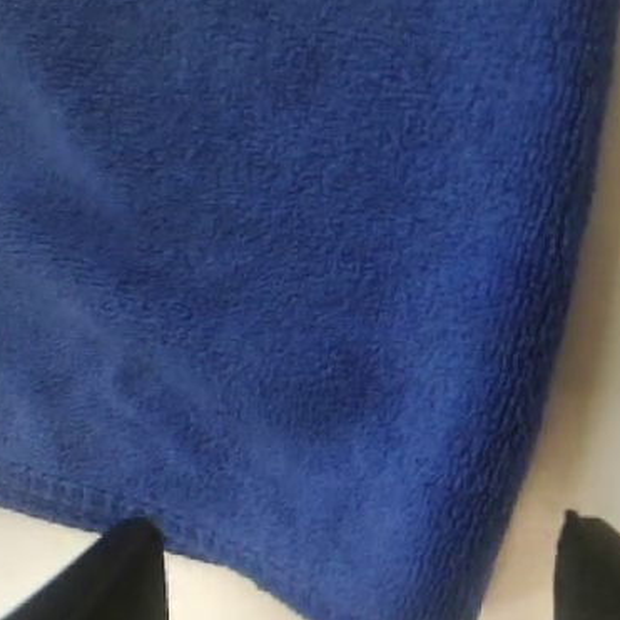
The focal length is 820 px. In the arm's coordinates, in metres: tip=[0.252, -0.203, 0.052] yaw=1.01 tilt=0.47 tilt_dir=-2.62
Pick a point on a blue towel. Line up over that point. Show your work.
Blue towel: at (211, 264)
Where the gripper would land: (406, 531)
Offset right in the image ≈ -0.044 m
Offset up in the image ≈ 0.043 m
Image right, in the arm's axes = (cos(yaw), sin(yaw)) = (cos(1.01), sin(1.01)) = (0.532, 0.847)
Image up, in the arm's axes = (-sin(yaw), cos(yaw)) = (-0.847, 0.532)
Move = offset right × image right + offset up × image up = -0.044 × (0.532, 0.847) + 0.043 × (-0.847, 0.532) = (-0.060, -0.014) m
Goal = tip + move = (0.252, -0.203) + (-0.060, -0.014) = (0.192, -0.217) m
Length of the move = √((-0.060)² + (-0.014)²) = 0.062 m
Lined up already (within 0.02 m)? 0.062 ≥ 0.02, so no
